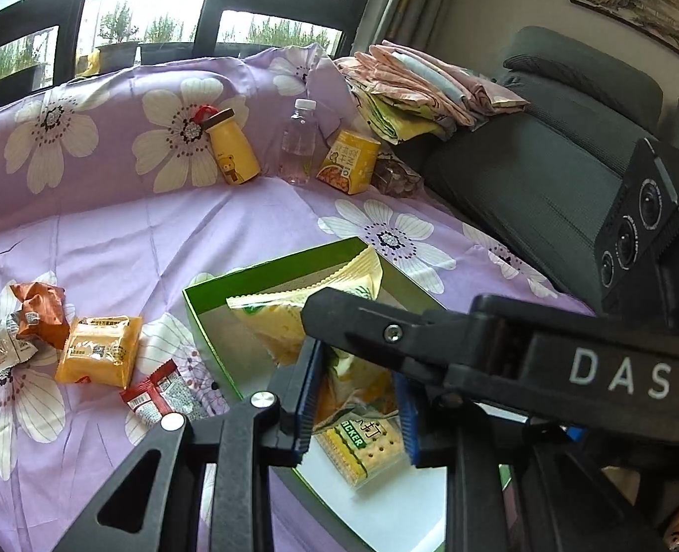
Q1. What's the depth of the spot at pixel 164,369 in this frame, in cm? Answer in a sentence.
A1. The spot at pixel 164,369 lies at roughly 22.3 cm from the camera.

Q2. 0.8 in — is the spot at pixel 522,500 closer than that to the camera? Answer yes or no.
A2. No

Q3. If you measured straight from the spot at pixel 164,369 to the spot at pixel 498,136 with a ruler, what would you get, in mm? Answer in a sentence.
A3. The spot at pixel 498,136 lies at a distance from the spot at pixel 164,369 of about 819 mm.

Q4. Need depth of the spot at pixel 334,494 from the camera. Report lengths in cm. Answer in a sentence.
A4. In camera coordinates, the spot at pixel 334,494 has a depth of 18.7 cm.

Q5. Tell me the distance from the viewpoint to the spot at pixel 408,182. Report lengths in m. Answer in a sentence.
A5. The camera sees the spot at pixel 408,182 at a depth of 0.631 m.

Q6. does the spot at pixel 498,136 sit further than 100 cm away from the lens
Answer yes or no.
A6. No

